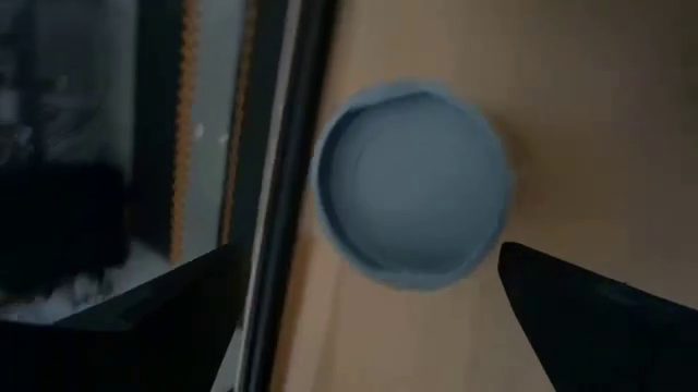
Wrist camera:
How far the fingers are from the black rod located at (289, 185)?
around 15.4 cm
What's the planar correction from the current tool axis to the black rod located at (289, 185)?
5.4 cm to the left and 2.1 cm down
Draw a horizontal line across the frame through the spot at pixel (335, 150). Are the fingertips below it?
yes
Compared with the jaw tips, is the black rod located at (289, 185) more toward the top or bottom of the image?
top
